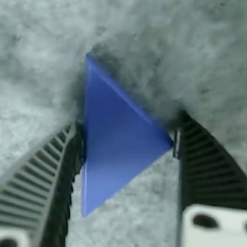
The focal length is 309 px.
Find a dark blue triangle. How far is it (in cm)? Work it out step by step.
Pixel: (113, 141)
Opposite edges: (84, 135), (170, 137)
Apparent span = √((170 - 84)² + (137 - 135)²) = 86 px
True span ≈ 3.3 cm
Depth = focal length · true span / apparent span = 309 · 3.3 / 86 = 11.9 cm
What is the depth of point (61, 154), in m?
0.102
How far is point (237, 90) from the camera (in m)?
0.116
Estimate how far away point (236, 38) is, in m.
0.109
